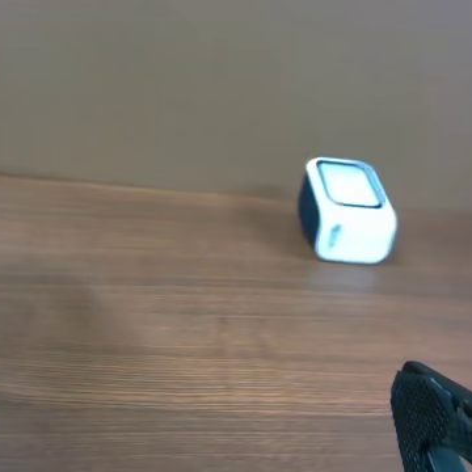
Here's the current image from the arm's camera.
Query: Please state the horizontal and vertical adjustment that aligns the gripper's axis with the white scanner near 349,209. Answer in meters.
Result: Right 0.197 m, down 0.113 m.
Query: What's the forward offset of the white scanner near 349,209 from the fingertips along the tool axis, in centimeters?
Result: 38.1 cm.
